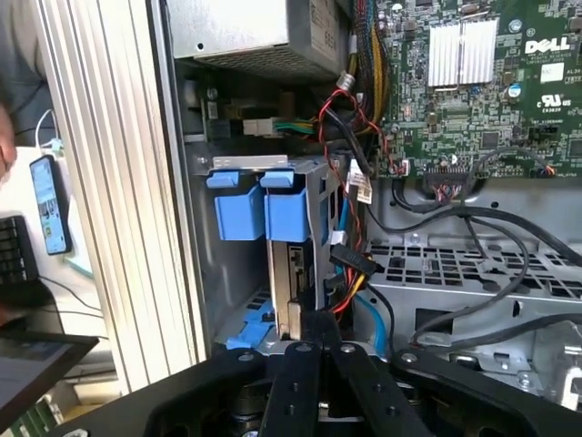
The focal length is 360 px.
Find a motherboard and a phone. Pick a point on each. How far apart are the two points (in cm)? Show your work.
Motherboard: at (486, 75), depth ≈ 26.0 cm
Phone: at (49, 191), depth ≈ 59.3 cm
Offset in the image plane ≈ 54.9 cm
Depth offset = 59.3 - 26.0 = 33.3 cm
Straight-line distance = √(offset in the image plane² + depth offset²) = √(54.9² + 33.3²) = 64.2 cm
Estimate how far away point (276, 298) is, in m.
0.218
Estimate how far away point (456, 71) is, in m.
0.266
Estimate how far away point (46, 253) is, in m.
0.662
